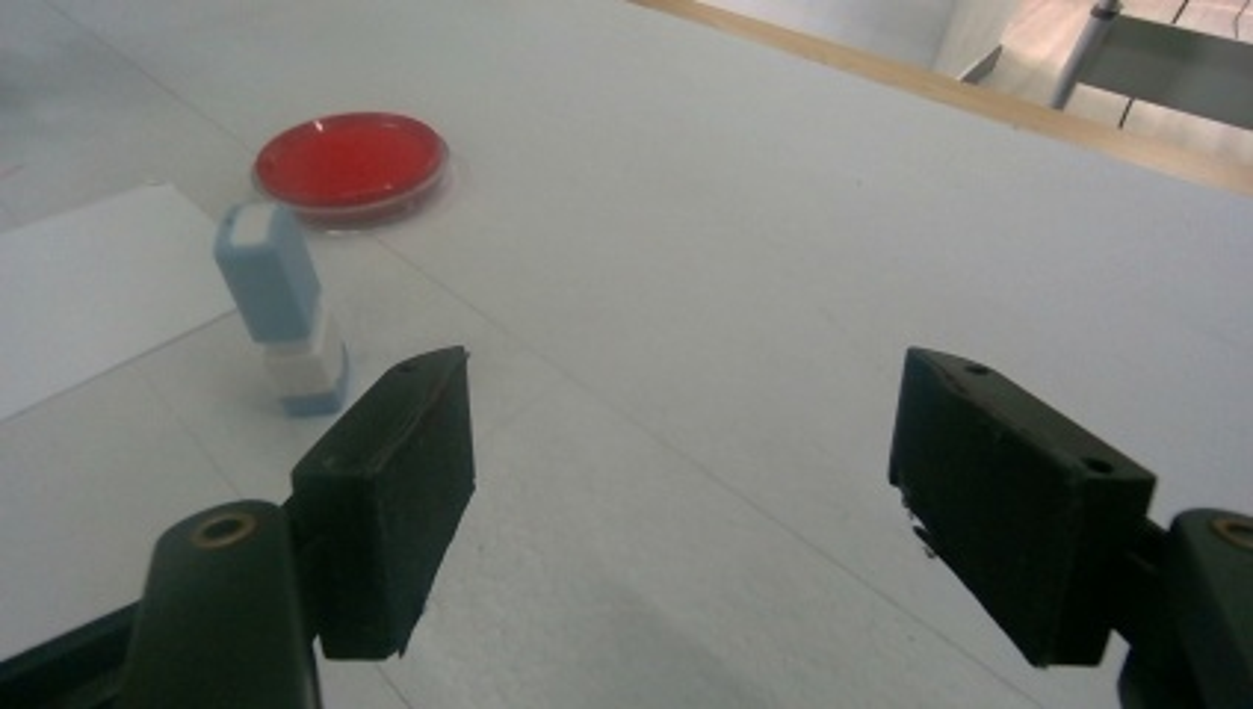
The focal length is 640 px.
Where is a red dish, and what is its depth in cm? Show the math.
Position in the image: (350, 166)
Edges: (258, 180), (443, 161)
Size in the image = √((443 − 258)² + (180 − 161)²) = 186 px
Real size ≈ 7.4 cm
Distance from the camera = focal length × real size / size in the image = 640 × 7.4 / 186 = 25.5 cm
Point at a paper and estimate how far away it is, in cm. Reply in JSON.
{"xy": [110, 282], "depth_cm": 23.1}
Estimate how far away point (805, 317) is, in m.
0.233
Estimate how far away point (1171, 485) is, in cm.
18.8
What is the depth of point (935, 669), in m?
0.148
